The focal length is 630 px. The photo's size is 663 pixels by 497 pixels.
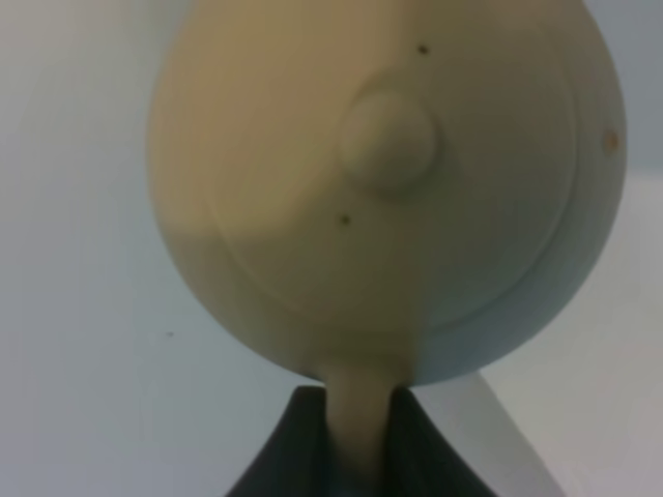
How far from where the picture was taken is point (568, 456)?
347 mm

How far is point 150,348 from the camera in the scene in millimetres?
305

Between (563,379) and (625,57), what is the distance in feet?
0.567

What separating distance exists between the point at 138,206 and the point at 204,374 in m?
0.089

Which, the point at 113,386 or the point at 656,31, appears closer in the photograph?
the point at 656,31

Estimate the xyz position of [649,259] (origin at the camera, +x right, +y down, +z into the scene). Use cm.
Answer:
(11.4, 0.5, 22.8)

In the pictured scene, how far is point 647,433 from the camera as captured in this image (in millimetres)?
296

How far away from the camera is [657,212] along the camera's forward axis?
21.4cm

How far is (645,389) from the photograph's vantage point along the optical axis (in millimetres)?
277

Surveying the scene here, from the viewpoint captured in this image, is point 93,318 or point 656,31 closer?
point 656,31

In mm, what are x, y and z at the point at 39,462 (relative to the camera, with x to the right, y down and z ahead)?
(-136, 102, 298)

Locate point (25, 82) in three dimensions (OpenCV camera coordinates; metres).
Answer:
(-0.133, -0.071, 0.278)

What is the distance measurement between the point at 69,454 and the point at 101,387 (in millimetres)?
35

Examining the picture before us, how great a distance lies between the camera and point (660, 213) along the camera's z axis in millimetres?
214

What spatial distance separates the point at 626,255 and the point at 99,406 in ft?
0.781

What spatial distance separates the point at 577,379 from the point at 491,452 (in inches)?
3.75

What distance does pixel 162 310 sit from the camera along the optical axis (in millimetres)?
306

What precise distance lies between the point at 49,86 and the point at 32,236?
6.7 centimetres

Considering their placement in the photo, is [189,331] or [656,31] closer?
[656,31]

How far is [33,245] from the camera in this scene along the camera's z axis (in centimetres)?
28.6

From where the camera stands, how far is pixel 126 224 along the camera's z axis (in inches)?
11.72
